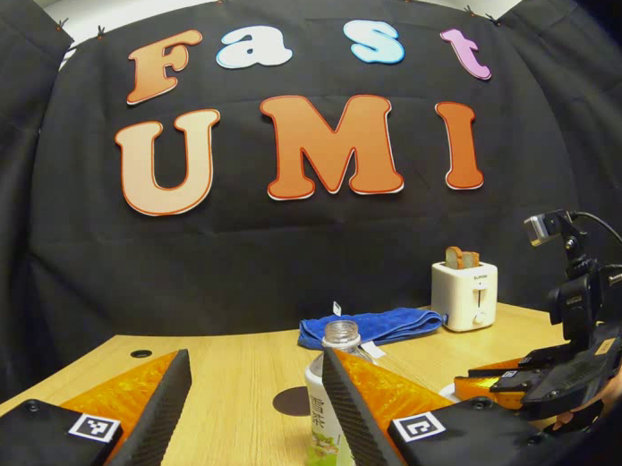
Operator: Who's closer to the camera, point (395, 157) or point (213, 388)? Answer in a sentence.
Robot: In the depth comparison of point (395, 157) and point (213, 388), the closer one is point (213, 388).
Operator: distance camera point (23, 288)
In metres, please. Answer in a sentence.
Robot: The picture puts point (23, 288) at a depth of 0.472 meters.
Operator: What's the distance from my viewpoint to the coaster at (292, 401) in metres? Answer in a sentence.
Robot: Looking through the camera, the coaster at (292, 401) is about 0.397 meters away.
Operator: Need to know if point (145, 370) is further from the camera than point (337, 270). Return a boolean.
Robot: false
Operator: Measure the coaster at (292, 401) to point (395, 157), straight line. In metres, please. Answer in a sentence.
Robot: A string stretched from the coaster at (292, 401) to point (395, 157) would measure 0.710 meters.
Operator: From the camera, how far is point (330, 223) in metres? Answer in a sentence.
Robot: The z-distance from the camera to point (330, 223) is 0.741 meters.
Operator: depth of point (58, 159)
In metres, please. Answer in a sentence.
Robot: The picture puts point (58, 159) at a depth of 0.631 meters.
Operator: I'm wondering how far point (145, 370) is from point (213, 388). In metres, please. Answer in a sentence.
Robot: Measured in 3D, the distance from point (213, 388) to point (145, 370) is 0.427 meters.
